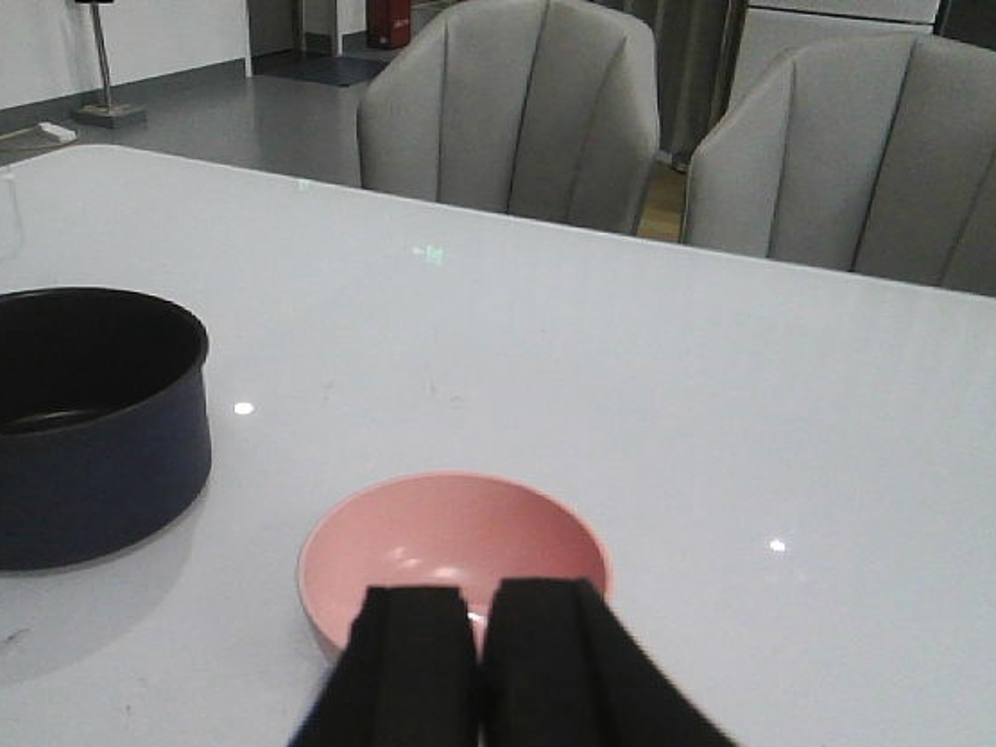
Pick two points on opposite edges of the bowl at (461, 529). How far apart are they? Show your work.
Real size ~ 13.3 cm
Edges: (299, 571), (602, 548)
Size in pixels = sqrt((602 - 299)**2 + (571 - 548)**2) = 304 px
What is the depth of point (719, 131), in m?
1.193
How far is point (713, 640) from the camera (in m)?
0.425
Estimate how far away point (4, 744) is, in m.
0.359
